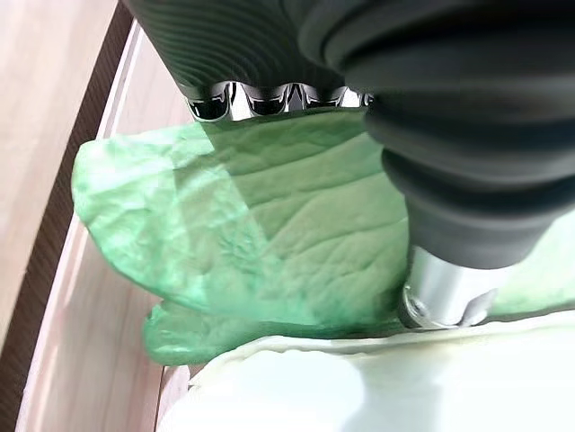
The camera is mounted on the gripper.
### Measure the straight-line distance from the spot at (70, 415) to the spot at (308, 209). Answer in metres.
0.114m

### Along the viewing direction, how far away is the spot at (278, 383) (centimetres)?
9.2cm

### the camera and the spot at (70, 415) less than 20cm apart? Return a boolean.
True

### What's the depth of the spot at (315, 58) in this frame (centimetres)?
6.1cm

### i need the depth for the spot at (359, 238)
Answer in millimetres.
93mm

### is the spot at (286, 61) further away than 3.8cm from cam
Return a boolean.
True

